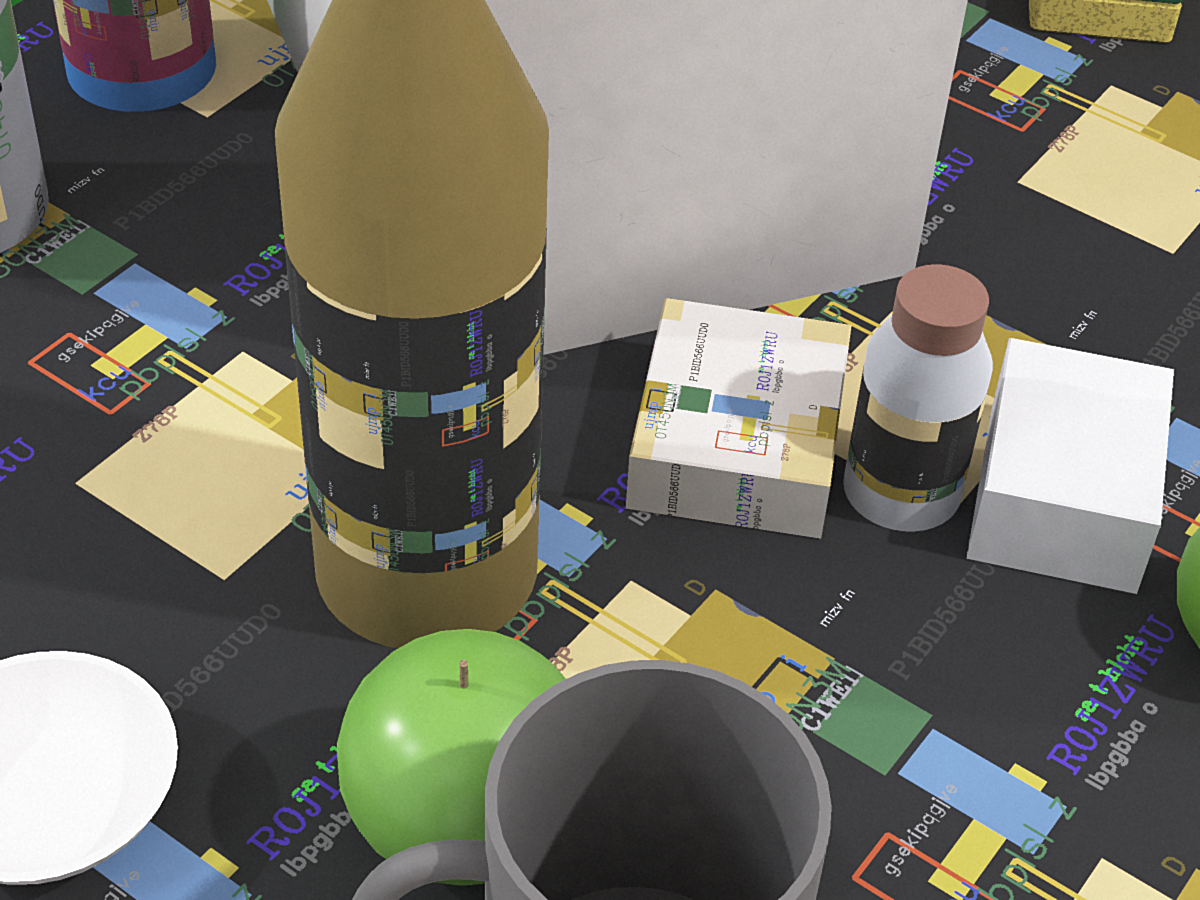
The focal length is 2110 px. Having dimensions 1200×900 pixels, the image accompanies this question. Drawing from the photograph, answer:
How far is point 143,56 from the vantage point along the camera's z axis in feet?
2.844

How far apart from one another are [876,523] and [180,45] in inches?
14.06

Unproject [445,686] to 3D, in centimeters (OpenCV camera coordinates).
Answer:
(-4.4, 6.7, 60.1)

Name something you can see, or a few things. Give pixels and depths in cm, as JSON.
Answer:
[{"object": "box", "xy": [1073, 466], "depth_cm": 71.4}]

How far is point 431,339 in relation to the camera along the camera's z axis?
59.4cm

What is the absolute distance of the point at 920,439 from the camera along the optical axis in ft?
2.320

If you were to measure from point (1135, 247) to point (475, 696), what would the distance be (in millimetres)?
387

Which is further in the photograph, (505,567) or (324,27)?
(505,567)

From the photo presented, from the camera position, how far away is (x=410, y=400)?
24.06 inches

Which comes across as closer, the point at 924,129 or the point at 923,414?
the point at 923,414

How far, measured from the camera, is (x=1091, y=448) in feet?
2.364

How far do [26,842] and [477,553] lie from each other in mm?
162

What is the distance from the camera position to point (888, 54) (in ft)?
2.451

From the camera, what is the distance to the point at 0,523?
2.387ft

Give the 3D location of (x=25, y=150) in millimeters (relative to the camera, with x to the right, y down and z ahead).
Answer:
(-218, -114, 801)

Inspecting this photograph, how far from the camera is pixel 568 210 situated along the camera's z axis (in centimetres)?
74.7

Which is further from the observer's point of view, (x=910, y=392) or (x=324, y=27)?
(x=910, y=392)

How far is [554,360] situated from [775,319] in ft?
0.280
